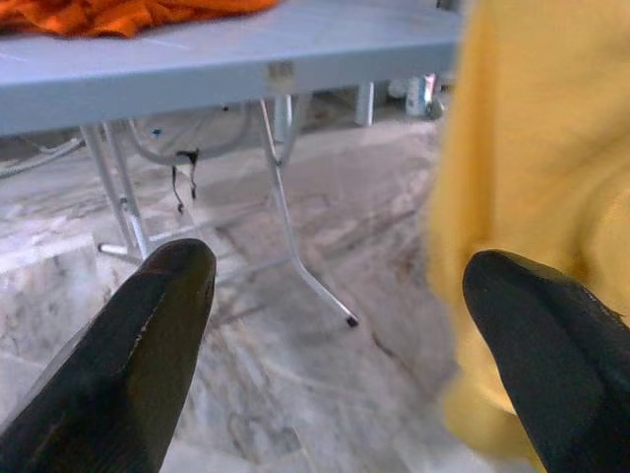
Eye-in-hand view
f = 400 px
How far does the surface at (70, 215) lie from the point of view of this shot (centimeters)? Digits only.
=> 130.3
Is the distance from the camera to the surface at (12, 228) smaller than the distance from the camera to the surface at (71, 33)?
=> Nope
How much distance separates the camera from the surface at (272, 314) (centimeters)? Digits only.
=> 104.2
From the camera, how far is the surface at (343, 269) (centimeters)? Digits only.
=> 118.2
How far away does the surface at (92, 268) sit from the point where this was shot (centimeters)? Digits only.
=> 113.1
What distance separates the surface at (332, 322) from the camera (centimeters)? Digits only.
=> 103.5
